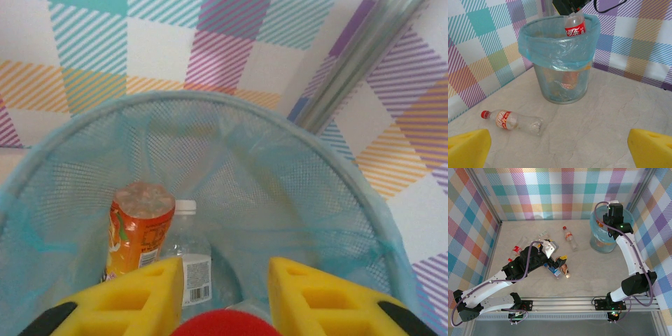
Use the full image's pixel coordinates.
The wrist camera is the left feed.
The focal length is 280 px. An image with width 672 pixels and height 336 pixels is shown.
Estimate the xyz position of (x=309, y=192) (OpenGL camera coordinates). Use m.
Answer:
(0.080, -0.022, -0.248)

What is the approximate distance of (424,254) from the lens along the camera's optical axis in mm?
342

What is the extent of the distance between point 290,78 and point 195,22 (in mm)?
188

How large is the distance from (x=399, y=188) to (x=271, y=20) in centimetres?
29.0

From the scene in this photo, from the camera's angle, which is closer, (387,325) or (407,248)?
(387,325)

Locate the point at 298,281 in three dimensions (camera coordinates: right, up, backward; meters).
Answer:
(0.020, -0.030, -0.072)

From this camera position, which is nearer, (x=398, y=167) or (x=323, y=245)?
(x=323, y=245)

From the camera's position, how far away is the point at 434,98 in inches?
13.25

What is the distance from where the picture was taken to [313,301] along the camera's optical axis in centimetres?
7.1

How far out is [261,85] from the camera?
1.526 ft

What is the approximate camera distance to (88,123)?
0.208 meters

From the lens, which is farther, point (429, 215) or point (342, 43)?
point (342, 43)

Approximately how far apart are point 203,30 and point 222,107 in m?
0.175

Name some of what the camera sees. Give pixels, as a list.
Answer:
- white-capped bottle [189, 261]
- orange-labelled bottle [136, 232]

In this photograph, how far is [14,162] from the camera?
17.90 inches

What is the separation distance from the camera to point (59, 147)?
0.635ft

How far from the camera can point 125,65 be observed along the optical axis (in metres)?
0.394
